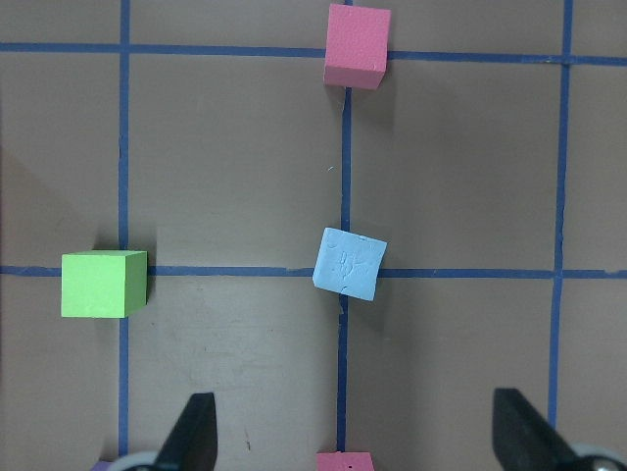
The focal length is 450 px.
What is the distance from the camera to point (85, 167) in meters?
0.489

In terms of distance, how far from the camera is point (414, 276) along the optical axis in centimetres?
50.4

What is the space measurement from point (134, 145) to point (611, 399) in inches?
23.79

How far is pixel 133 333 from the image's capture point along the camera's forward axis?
496 millimetres

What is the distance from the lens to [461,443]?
512mm

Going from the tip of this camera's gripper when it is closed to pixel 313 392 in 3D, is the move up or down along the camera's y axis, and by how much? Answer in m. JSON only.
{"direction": "down", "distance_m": 0.114}

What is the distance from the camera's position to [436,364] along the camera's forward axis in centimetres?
50.8

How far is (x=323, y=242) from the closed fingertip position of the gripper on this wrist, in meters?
0.288

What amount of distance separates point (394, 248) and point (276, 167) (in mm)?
157

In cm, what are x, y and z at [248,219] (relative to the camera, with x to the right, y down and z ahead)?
(-7.4, -2.0, 49.6)

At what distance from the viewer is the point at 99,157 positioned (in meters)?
0.489

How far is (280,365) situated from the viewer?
0.502 meters

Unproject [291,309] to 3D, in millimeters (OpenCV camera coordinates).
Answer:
(-27, 79, 501)

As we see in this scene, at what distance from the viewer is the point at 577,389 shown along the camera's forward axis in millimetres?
514

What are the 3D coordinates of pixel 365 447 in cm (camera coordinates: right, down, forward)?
(5.6, 23.5, 50.8)

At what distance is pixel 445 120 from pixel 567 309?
25.3 cm

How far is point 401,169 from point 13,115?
422 millimetres

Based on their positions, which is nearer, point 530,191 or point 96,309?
point 96,309

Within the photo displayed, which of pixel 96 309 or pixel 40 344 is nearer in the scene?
pixel 96 309

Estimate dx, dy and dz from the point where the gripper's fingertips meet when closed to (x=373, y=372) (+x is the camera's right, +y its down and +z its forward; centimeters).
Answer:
(5.2, 9.3, 34.5)

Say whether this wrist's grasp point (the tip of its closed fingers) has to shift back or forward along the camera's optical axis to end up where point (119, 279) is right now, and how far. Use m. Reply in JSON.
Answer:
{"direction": "forward", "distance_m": 0.273}

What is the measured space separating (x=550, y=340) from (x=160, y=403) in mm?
440

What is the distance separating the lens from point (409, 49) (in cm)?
49.6

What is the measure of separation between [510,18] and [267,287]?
0.398 m
